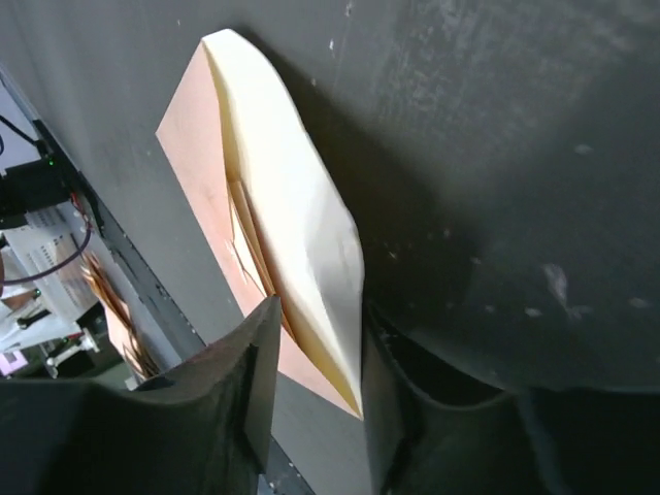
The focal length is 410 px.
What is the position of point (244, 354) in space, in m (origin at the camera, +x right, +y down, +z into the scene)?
(-0.020, 0.024, 0.095)

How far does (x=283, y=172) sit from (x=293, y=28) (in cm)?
4.2

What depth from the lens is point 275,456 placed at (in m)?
0.36

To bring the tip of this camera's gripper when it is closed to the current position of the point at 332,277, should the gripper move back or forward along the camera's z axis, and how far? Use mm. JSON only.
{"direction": "back", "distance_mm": 20}

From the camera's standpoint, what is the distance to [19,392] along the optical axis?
3.3cm

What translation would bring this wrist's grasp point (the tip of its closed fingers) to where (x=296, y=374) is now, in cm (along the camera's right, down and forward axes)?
(-1.5, 5.0, 8.0)

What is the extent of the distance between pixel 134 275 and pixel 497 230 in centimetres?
48.9

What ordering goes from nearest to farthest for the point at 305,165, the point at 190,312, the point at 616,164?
the point at 616,164 → the point at 305,165 → the point at 190,312

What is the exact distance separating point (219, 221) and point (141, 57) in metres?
0.10

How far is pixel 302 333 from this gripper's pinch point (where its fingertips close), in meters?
0.02

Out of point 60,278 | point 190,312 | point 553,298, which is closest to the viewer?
point 553,298

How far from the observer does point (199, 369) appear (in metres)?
0.08

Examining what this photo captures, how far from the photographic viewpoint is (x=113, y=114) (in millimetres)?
288

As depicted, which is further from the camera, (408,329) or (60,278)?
(60,278)

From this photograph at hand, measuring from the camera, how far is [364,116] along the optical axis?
110 millimetres

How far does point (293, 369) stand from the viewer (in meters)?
0.23

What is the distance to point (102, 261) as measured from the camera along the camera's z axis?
0.67m

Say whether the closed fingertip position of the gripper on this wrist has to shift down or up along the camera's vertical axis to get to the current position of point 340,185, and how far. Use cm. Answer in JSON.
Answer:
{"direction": "up", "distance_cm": 4.1}

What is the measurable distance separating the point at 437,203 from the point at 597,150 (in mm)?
39

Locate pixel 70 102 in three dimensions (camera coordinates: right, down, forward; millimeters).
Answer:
(-248, -142, 381)

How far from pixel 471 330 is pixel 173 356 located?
511 mm

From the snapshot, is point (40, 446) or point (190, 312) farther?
point (190, 312)

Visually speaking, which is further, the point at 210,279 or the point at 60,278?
the point at 60,278

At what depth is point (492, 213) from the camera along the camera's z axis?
0.09m

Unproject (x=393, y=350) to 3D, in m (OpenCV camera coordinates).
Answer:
(0.016, 0.025, 0.102)

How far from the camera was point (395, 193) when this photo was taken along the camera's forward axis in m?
0.11

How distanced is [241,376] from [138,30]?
0.625 ft
